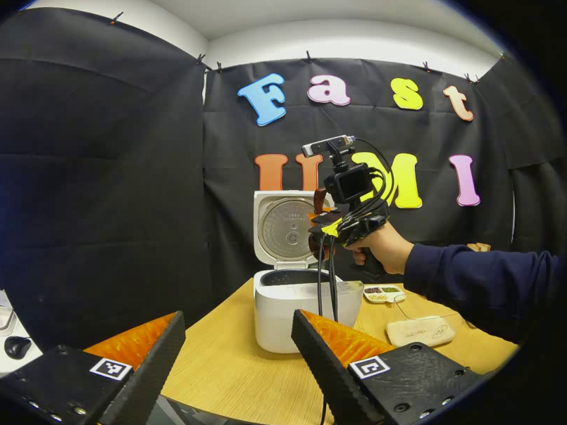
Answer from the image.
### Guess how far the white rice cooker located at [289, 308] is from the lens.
0.348 m

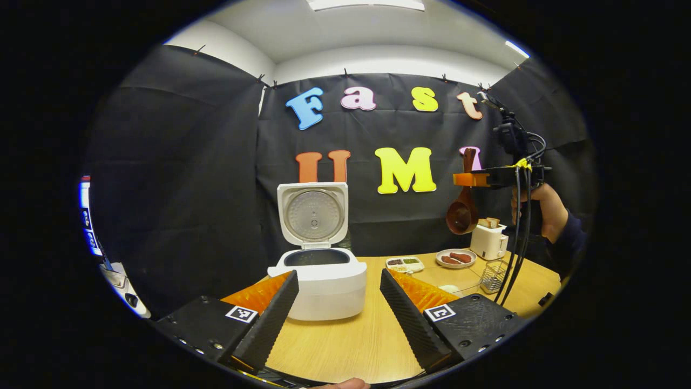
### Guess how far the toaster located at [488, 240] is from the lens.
0.488 m

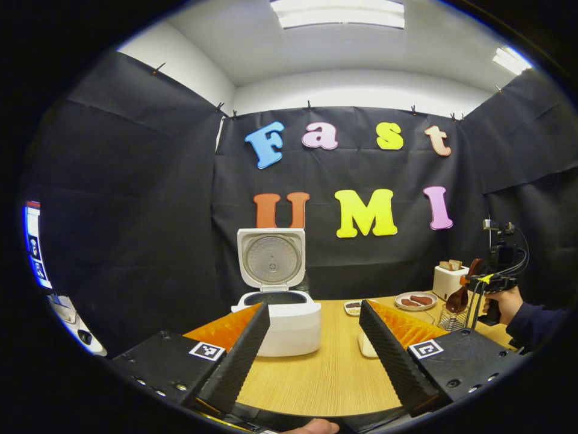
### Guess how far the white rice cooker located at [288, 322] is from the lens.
0.356 m

